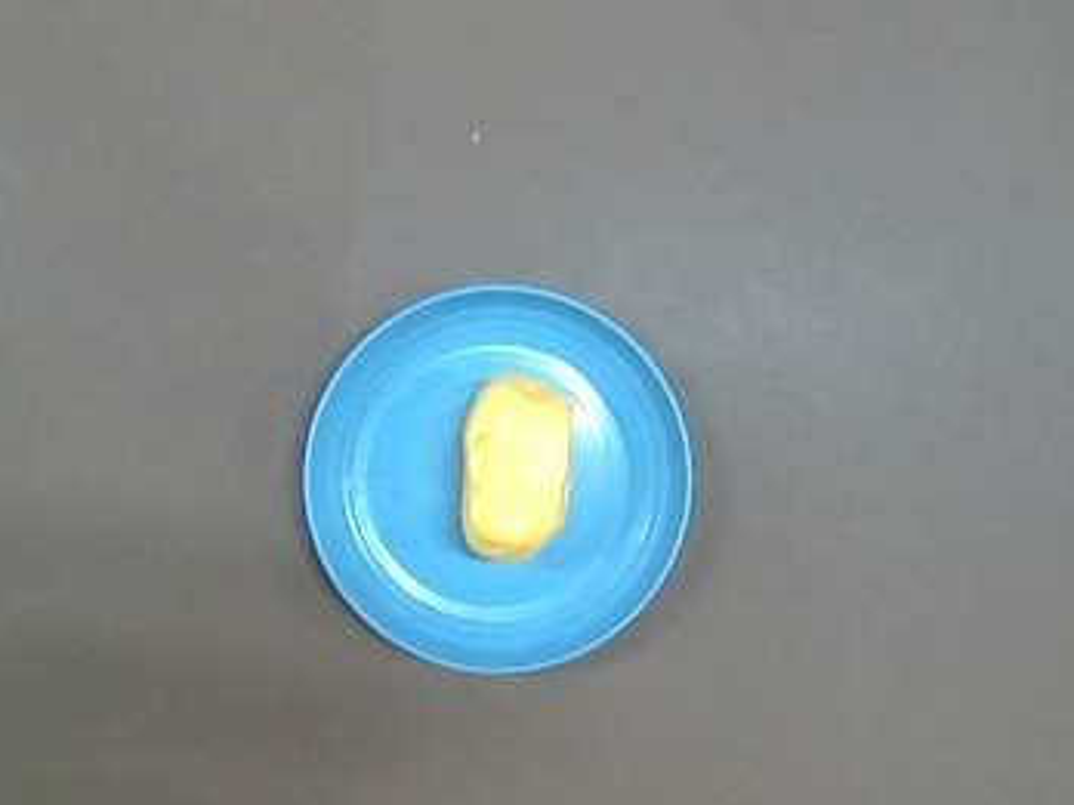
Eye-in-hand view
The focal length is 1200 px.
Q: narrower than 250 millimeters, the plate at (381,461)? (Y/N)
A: Y
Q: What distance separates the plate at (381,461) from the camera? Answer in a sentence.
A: The distance between the lens and the plate at (381,461) is 61.8 centimeters.
